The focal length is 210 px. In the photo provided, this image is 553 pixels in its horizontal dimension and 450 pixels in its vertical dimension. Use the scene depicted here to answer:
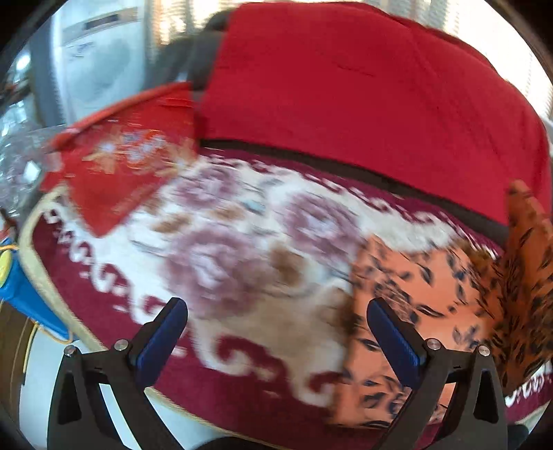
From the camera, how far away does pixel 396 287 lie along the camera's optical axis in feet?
0.78

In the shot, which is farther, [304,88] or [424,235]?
[304,88]

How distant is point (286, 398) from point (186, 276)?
186 mm

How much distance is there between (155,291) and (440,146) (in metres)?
0.68

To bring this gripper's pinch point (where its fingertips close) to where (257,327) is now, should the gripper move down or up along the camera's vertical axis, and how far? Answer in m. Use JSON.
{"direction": "down", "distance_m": 0.065}

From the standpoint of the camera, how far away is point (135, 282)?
0.23m

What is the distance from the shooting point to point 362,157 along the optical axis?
1.513 ft

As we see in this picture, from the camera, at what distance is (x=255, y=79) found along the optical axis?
0.47 metres

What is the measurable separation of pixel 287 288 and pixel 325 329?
67mm

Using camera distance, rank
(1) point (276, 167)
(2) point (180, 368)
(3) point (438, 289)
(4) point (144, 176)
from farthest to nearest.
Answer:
(1) point (276, 167) → (4) point (144, 176) → (3) point (438, 289) → (2) point (180, 368)

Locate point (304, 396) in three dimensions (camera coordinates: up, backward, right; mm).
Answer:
(-164, -173, 30)

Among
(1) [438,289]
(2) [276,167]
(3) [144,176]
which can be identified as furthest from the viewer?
(2) [276,167]

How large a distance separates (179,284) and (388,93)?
620mm

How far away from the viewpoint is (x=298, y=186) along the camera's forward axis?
37.7 centimetres

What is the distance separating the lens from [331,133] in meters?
0.47

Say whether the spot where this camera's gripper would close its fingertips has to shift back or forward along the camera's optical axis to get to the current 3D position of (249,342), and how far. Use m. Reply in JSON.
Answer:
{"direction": "forward", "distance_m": 0.075}

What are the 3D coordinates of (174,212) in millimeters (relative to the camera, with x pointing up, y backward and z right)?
(42, -327, -170)

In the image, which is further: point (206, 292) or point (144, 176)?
point (144, 176)

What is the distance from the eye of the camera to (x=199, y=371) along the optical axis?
17.9 cm

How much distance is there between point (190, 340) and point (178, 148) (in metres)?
0.36

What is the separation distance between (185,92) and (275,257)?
36.9 cm

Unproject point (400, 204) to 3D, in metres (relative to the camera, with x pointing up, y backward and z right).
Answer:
(0.069, -0.391, 0.263)

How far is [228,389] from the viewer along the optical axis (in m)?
0.17

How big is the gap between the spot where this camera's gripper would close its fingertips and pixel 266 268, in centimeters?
13.6

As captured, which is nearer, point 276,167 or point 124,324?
point 124,324

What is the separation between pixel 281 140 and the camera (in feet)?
1.59

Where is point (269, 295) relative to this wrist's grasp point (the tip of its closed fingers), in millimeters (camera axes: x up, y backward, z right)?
(-34, -112, -7)
